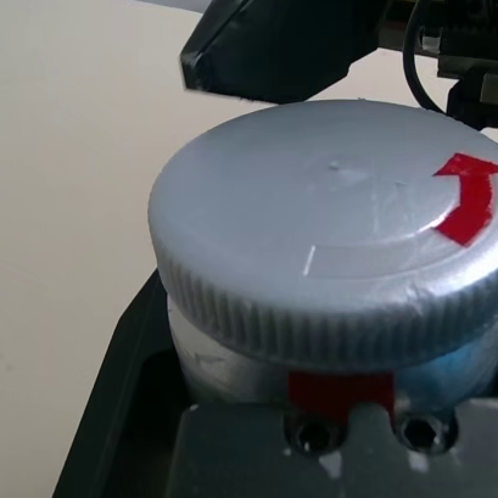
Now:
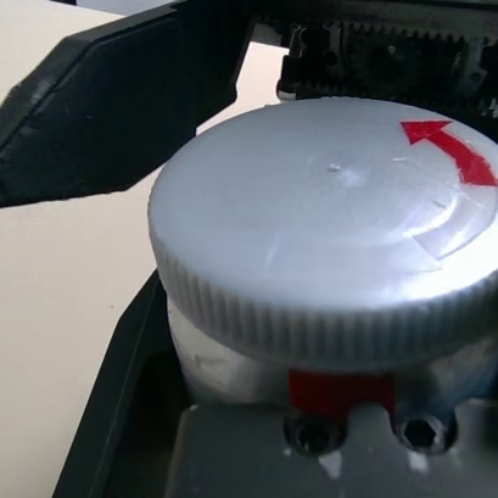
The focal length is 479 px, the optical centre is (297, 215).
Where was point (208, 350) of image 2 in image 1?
on the gripper
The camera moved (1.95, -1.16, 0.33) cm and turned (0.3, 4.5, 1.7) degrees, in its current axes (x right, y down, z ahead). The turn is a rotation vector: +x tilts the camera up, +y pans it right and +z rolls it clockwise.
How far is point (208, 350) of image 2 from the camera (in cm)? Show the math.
Same point in image 1: it moves with the camera, so can't triangulate
Depth by eye ≈ 7.1 cm
